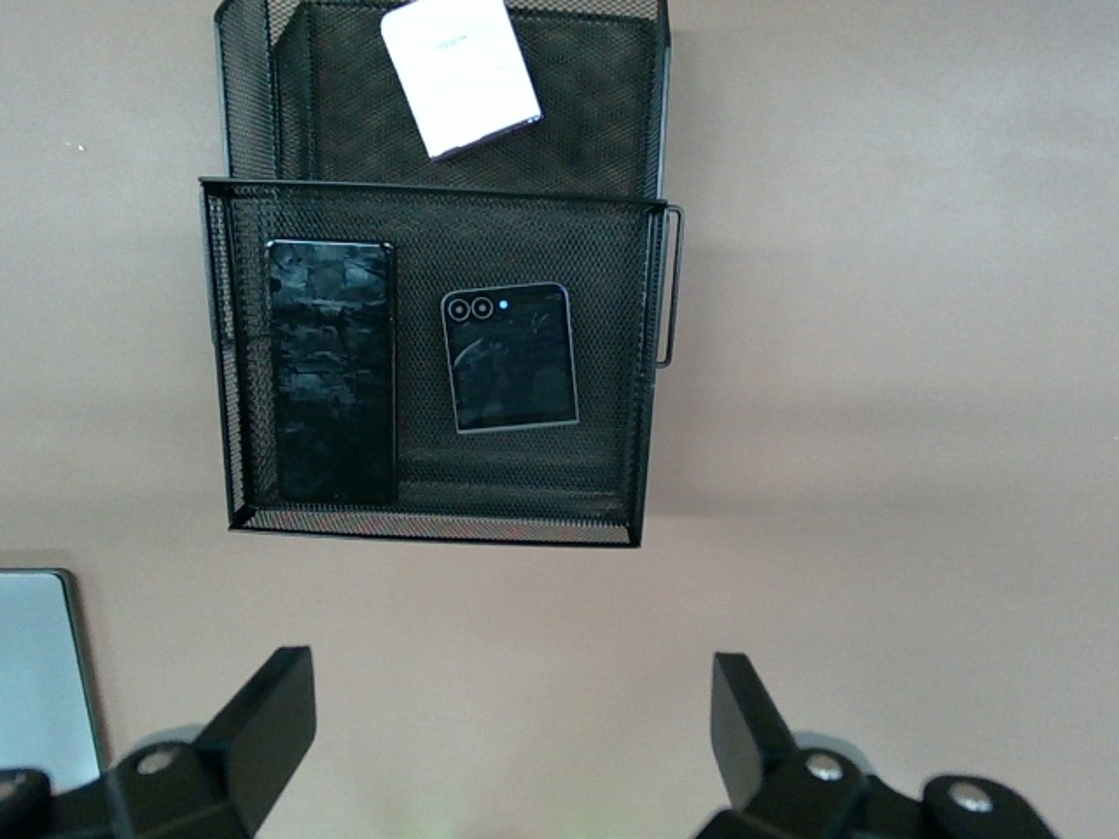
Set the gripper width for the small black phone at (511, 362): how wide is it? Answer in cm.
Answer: It's about 7.0 cm across.
